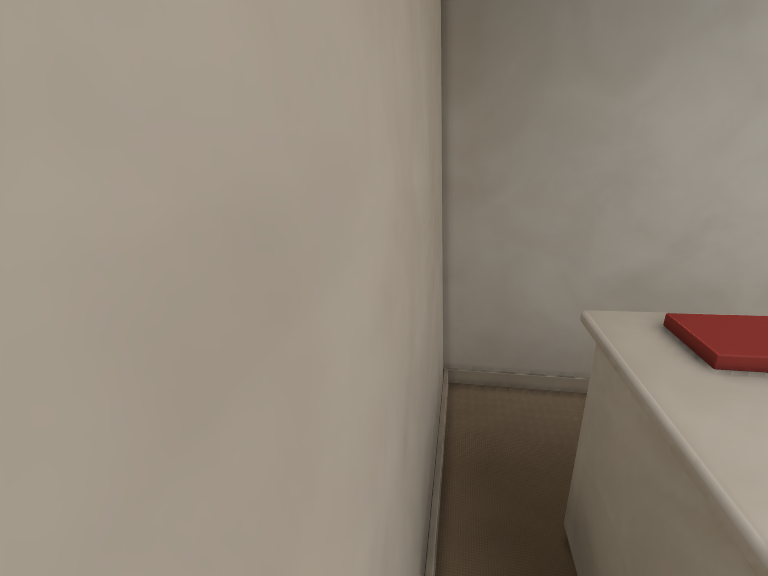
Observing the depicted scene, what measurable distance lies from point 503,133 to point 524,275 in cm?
63.2

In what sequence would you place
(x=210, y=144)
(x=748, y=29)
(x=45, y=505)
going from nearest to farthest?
(x=45, y=505) < (x=210, y=144) < (x=748, y=29)

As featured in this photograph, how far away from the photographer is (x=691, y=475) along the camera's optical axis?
432 millimetres

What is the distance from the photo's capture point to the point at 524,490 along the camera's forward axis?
125.2cm

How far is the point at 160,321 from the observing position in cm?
11.1

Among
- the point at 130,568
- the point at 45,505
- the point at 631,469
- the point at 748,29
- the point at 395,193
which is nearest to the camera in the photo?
the point at 45,505

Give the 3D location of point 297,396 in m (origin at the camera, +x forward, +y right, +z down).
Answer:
(0.205, -0.053, 0.066)

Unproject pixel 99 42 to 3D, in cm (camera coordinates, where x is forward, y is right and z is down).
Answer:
(9.1, -7.7, -6.7)

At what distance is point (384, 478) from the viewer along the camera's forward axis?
0.447m

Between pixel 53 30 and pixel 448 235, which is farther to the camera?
pixel 448 235

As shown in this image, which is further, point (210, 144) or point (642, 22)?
point (642, 22)

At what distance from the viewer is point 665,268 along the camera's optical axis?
4.718ft

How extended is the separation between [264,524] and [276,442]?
39 mm

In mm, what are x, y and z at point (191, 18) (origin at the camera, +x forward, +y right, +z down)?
(122, -70, -98)

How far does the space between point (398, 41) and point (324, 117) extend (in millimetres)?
356

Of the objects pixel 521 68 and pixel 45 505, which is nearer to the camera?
pixel 45 505

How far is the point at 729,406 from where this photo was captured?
0.511 metres

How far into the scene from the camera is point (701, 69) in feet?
3.883

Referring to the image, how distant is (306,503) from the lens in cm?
22.0

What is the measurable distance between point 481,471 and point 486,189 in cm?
117.5

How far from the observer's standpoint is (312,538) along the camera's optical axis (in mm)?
230

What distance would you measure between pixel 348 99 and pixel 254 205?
178mm

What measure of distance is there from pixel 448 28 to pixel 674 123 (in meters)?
0.922
